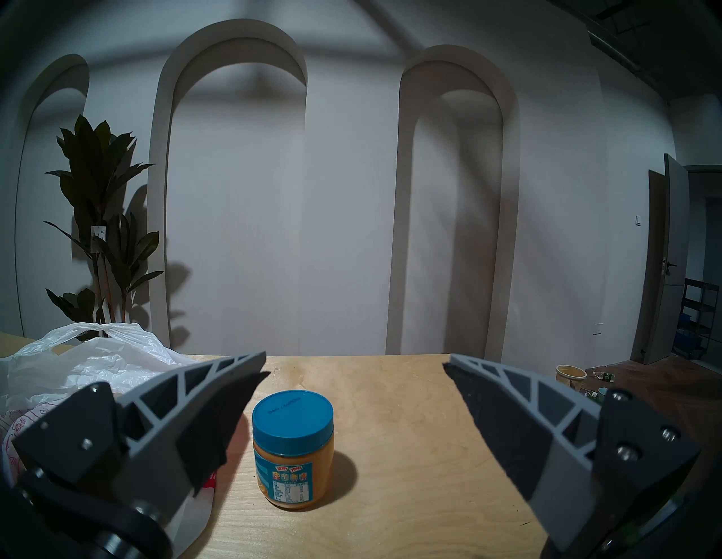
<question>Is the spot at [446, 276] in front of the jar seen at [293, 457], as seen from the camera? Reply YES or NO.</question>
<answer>NO</answer>
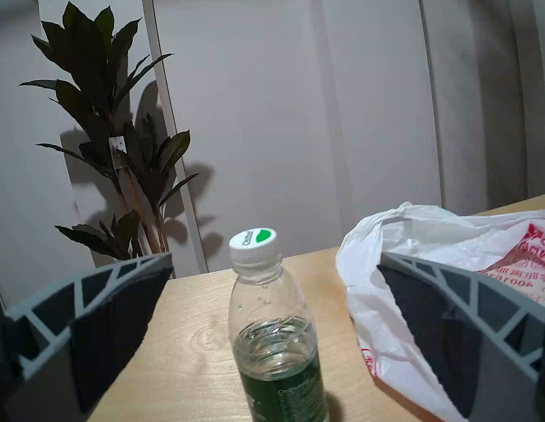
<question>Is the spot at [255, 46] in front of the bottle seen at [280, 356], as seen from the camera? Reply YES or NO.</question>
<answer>NO</answer>
